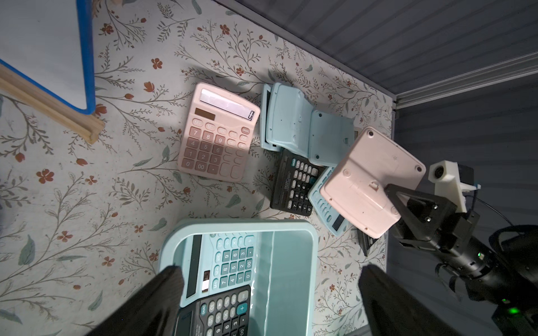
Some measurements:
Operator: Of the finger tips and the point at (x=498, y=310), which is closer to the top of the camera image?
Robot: The finger tips.
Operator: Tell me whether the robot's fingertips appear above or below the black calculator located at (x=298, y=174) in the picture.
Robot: Below.
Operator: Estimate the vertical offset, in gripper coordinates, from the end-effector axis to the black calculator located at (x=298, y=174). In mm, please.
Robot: 116 millimetres down.
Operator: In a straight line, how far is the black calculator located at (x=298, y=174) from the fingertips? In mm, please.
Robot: Approx. 338 millimetres.
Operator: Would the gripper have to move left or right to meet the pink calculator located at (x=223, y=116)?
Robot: Left.
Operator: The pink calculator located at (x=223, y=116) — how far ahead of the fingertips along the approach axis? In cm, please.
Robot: Approx. 27.7 centimetres.
